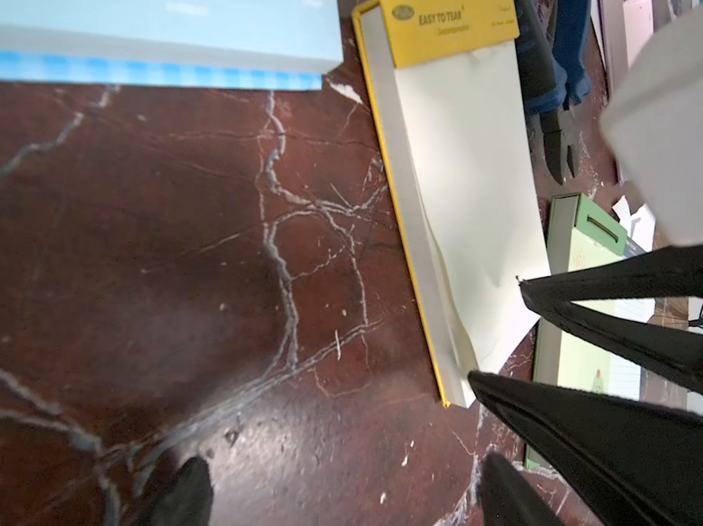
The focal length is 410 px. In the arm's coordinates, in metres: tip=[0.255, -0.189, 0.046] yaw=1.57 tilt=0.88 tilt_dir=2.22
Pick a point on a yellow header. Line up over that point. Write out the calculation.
Yellow header: pixel (452, 22)
Spot straight below the gripper: (266, 428)
Error right in the image ≈ 0.066 m
Error up in the image ≈ 0.126 m
Image right, in the arm's axes = (cos(yaw), sin(yaw)) = (cos(1.57), sin(1.57)) = (0.001, 1.000)
Image up, in the arm's axes = (-sin(yaw), cos(yaw)) = (-1.000, 0.001)
Move = error right · image right + error up · image up = 0.066 · (0.001, 1.000) + 0.126 · (-1.000, 0.001) = (-0.126, 0.066) m
New position = tip + move = (0.255, -0.189) + (-0.126, 0.066) = (0.129, -0.123) m
Distance to move = √((-0.126)² + 0.066²) = 0.142 m
Lined up before the move (within 0.02 m)? 0.142 ≥ 0.02, so no
